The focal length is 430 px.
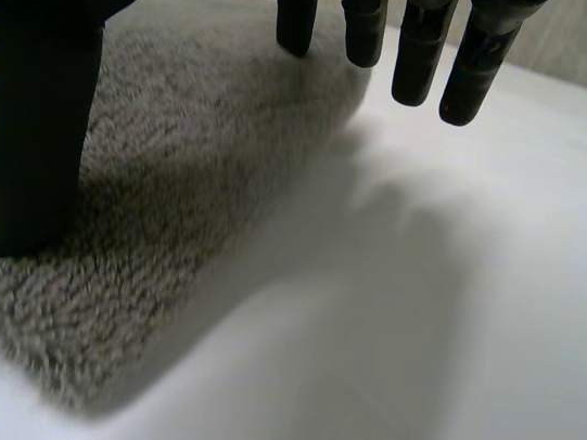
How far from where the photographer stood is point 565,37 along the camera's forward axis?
19.73 inches

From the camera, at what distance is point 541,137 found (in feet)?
1.10

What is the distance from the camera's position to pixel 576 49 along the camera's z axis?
49.8 cm

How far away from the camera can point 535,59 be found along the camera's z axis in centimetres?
52.9

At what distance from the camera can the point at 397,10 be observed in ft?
2.04

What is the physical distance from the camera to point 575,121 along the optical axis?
38.4 cm

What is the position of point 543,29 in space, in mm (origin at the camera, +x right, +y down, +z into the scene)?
(297, -227, 513)

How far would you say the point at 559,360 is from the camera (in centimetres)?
15.7

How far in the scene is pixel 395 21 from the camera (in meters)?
0.63

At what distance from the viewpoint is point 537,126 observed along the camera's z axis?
13.96 inches

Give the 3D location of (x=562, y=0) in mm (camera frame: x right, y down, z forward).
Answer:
(306, -251, 492)
